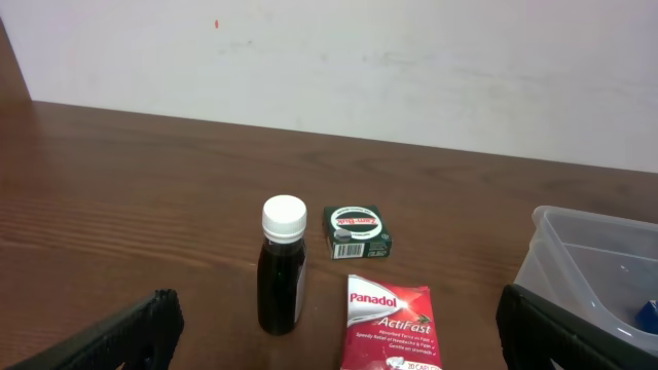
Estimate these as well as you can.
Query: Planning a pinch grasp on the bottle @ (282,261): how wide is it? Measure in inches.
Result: Just about 1.3 inches.
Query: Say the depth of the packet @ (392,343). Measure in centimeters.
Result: 23.3 centimeters, roughly.
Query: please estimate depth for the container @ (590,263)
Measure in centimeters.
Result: 31.3 centimeters from the camera.
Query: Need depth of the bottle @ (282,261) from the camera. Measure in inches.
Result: 9.0 inches.
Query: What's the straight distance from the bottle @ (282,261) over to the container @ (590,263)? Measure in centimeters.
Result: Straight line: 29.3 centimeters.
